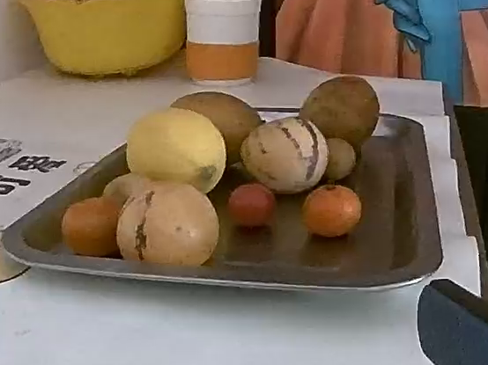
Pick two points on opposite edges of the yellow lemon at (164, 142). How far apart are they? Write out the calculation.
Actual span ≈ 5.8 cm
Edge pixels: (129, 133), (226, 158)
Span in the image = sqrt((226 - 129)^2 + (158 - 133)^2) = 100 px
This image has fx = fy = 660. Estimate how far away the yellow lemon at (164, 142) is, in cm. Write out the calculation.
Depth = focal length * actual span / span in the image = 660 * 5.8 / 100 = 38.3 cm
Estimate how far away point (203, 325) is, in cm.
25.4
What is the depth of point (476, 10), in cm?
92.6
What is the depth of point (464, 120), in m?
0.97
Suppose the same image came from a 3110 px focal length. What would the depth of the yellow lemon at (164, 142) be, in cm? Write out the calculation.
Depth = focal length * actual span / span in the image = 3110 * 5.8 / 100 = 180.4 cm
